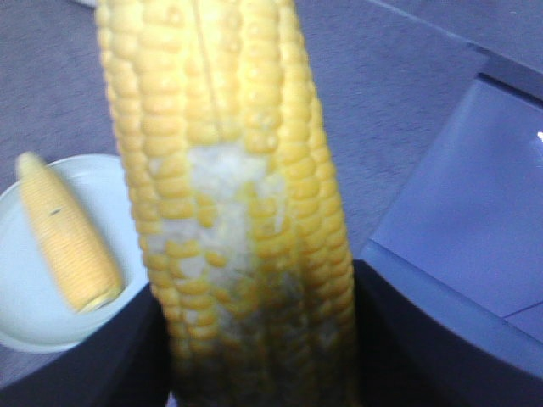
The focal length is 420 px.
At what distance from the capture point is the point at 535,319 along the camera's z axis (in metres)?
1.02

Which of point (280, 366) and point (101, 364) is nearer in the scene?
point (101, 364)

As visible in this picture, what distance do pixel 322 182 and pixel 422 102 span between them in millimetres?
488

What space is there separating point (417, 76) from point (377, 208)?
21.0 centimetres

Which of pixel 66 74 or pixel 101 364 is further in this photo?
pixel 66 74

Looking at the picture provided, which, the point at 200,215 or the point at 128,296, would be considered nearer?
the point at 200,215

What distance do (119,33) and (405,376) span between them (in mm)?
86

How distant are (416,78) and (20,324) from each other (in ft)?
1.73

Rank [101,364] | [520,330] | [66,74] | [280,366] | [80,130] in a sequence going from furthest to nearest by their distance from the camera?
1. [520,330]
2. [66,74]
3. [80,130]
4. [280,366]
5. [101,364]

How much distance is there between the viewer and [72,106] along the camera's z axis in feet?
1.70

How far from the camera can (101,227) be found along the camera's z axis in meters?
0.43

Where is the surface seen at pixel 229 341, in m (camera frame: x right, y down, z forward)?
(-0.007, 0.034, 0.093)

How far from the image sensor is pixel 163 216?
0.09m

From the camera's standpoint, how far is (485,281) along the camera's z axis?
0.97 meters

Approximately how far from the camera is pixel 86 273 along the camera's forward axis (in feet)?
1.24

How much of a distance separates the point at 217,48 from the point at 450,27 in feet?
2.04

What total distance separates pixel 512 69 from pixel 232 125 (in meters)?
0.62

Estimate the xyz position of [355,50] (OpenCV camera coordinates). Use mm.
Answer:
(133, -190, 575)

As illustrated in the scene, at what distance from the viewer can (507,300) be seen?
1.03 meters

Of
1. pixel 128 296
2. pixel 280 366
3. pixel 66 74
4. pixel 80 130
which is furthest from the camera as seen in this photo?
pixel 66 74

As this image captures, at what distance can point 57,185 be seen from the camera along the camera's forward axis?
423 millimetres

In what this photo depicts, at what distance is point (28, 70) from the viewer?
1.803 feet

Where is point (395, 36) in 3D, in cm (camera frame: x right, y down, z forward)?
(19.2, -21.3, 58.9)
